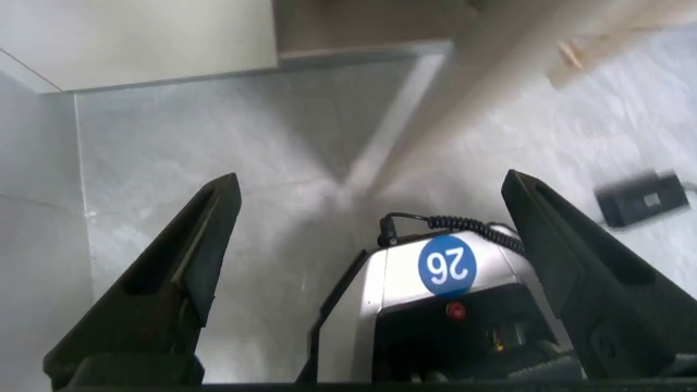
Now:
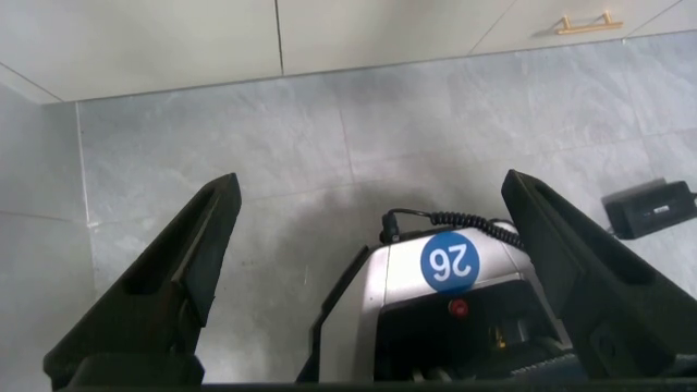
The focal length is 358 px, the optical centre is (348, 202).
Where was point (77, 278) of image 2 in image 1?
[75, 267]
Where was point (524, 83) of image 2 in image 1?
[517, 77]
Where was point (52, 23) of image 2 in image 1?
[52, 10]
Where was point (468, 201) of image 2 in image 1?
[462, 193]
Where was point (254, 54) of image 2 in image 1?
[250, 46]
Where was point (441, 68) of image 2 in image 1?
[435, 62]
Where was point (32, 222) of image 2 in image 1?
[30, 210]
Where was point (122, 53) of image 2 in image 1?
[120, 43]
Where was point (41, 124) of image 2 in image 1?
[40, 114]
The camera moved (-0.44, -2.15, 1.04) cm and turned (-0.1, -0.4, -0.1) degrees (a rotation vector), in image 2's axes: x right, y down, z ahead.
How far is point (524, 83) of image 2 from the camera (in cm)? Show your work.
Match in image 1: (517, 77)
Lens distortion: small
Corrected for the turn = (517, 77) rotated by (0.1, 0.4, 0.1) degrees = (520, 76)
Parallax in y = 76 − 83 = -7 px, too small to triangulate
Depth by eye ≈ 90.3 cm
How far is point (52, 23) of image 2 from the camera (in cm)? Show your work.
Match in image 1: (52, 10)
Lens distortion: small
Corrected for the turn = (52, 10) rotated by (0.1, 0.4, 0.1) degrees = (56, 10)
Parallax in y = 10 − 23 = -13 px
Pixels from centre = 10 − 202 = -192 px
Depth = (focal length × move down − pixels from centre × move ahead) ÷ parallax = (358 × (-2.15) − (-192) × 1.04) ÷ (-13) = (-769.7 − (-199.68)) ÷ (-13) = -570.02 ÷ (-13) = 43.8 cm
